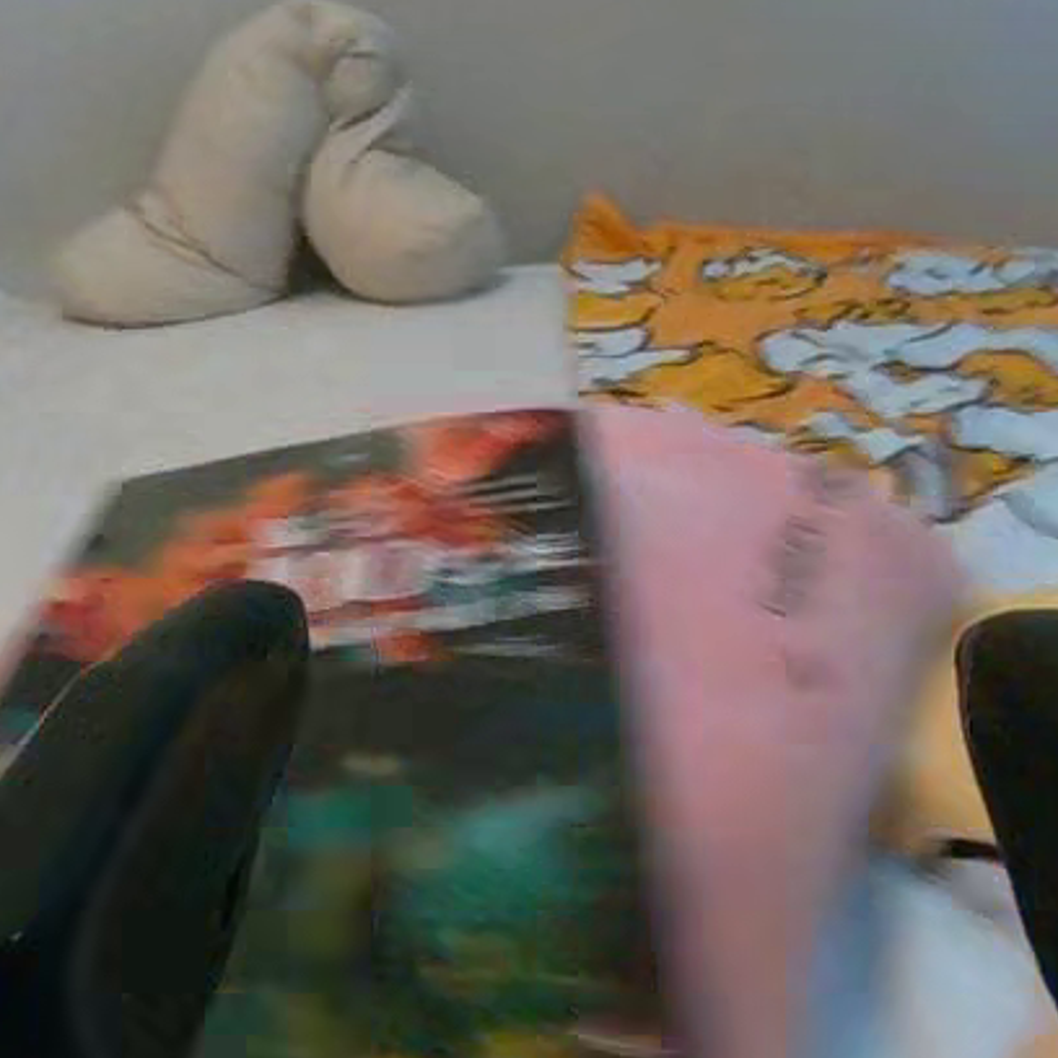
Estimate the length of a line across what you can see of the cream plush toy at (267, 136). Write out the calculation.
True size: about 27.5 cm
Endpoints: (257, 16), (281, 295)
Size in the image = sqrt((281 - 257)^2 + (295 - 16)^2) = 280 px
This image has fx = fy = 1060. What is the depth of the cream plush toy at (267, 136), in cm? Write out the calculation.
Distance from the camera = focal length * true size / size in the image = 1060 * 27.5 / 280 = 104.1 cm
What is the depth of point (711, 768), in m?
0.223
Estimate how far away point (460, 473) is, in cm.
28.8
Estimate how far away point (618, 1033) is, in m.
0.154
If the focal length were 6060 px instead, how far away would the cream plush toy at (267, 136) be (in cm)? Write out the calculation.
Distance from the camera = focal length * true size / size in the image = 6060 * 27.5 / 280 = 595.2 cm
